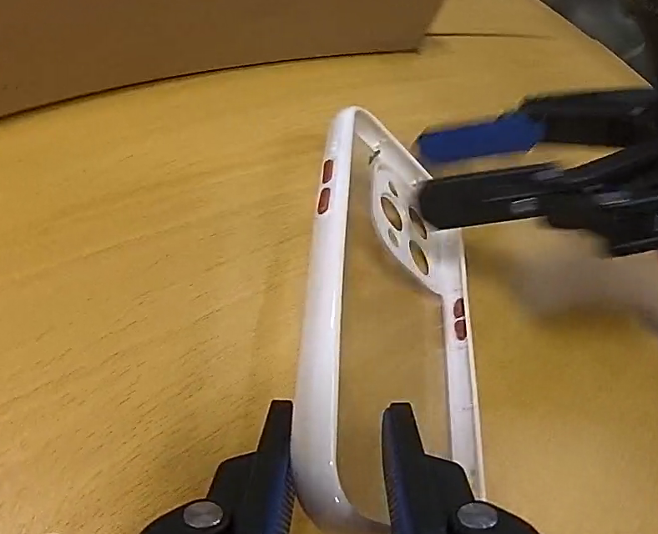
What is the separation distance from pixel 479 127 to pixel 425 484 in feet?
0.597

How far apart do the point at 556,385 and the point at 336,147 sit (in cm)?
12.8

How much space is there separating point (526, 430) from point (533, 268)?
89mm

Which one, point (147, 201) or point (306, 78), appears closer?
point (147, 201)

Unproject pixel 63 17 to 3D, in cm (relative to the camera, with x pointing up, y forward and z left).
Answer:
(9.8, 16.5, 10.4)

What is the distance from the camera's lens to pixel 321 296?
5.39 inches

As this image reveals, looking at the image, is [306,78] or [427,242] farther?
[306,78]

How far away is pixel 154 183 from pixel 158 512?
4.74 inches

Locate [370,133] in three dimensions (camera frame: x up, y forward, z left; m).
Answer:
(0.054, 0.201, -0.016)

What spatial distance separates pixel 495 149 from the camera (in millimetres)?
230

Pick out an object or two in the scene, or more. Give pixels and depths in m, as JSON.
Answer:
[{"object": "glossy yellow wooden table", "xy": [3, 329], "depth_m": 0.131}, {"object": "shallow brown cardboard box", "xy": [45, 37], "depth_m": 0.166}]

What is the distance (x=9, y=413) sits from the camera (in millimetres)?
118

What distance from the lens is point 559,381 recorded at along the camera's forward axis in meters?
0.194

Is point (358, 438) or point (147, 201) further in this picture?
point (147, 201)

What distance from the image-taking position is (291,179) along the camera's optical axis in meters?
0.214

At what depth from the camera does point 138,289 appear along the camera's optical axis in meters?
0.157

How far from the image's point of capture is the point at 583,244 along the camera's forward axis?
0.265 meters

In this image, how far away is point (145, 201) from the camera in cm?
18.0
